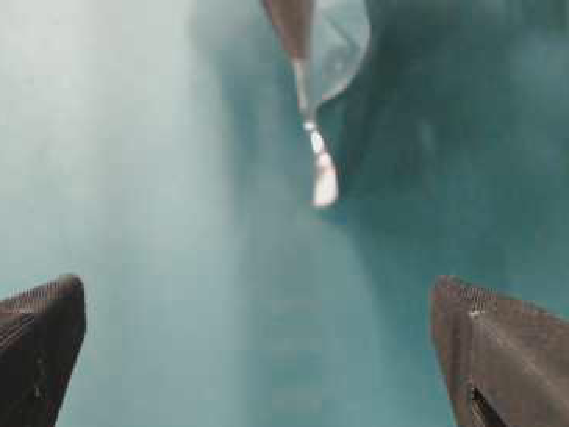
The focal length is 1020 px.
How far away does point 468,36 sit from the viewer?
427 millimetres

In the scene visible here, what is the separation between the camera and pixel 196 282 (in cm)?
39.2

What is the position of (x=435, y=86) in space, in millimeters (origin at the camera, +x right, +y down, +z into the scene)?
(61, -52, 419)

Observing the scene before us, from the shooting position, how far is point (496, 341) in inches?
4.69

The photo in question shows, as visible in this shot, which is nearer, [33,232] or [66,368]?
[66,368]

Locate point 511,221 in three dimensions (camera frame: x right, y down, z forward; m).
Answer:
(0.088, 0.003, 0.397)

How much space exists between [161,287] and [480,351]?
0.275 meters

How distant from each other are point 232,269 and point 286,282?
0.072 ft

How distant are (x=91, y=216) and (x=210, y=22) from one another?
9.8cm

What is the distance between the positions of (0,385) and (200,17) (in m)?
0.330

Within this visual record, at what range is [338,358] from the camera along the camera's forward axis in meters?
0.380

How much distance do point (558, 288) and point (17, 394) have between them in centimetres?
29.5

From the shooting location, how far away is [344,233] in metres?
0.397

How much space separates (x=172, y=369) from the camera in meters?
0.380

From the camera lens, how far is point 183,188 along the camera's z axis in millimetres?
406

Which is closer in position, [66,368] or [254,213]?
[66,368]

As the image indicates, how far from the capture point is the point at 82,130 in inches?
16.38

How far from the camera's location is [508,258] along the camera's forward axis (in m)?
0.392

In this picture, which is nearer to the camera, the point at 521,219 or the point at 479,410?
the point at 479,410

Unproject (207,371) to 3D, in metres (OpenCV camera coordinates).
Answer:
(-0.029, 0.059, 0.379)

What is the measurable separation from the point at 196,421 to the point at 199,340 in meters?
0.031
